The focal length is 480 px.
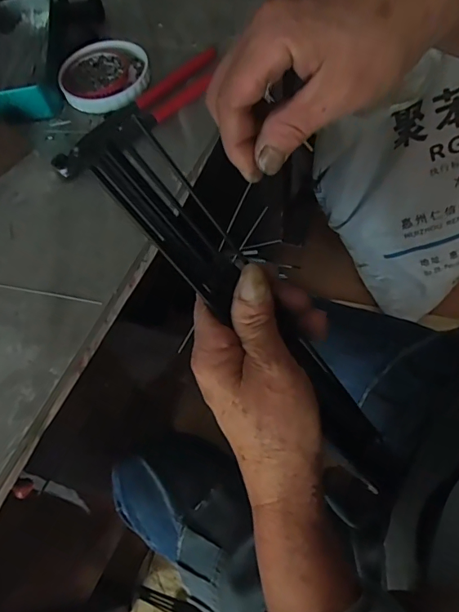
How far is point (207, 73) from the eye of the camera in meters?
0.48

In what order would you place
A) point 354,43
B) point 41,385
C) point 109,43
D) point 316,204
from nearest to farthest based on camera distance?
point 354,43
point 41,385
point 109,43
point 316,204

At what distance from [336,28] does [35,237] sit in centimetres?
29.6

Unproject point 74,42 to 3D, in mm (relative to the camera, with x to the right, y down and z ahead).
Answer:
(-169, -288, 523)

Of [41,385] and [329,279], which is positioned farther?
[329,279]

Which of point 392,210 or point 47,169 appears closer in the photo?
point 47,169

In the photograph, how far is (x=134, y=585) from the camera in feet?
3.01

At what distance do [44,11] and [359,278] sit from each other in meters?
0.95

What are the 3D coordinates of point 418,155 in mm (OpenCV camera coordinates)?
(392, -312, 992)

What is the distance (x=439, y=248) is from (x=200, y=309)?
3.141 ft

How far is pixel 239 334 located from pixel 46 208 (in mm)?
251

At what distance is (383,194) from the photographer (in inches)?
42.08

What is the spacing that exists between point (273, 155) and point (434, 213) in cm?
90.6

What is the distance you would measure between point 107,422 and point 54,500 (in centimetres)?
37.1

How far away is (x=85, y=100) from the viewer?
1.535 ft

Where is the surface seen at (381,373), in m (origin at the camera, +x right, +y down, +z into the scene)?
(0.148, 0.066, 0.467)

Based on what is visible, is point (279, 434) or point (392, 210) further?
point (392, 210)

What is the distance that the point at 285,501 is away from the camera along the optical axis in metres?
0.24

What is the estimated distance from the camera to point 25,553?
34.09 inches

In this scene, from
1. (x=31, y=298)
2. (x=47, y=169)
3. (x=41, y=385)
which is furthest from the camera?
(x=47, y=169)

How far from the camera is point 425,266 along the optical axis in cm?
108.2

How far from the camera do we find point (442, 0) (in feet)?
0.70

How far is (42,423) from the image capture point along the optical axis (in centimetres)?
33.9
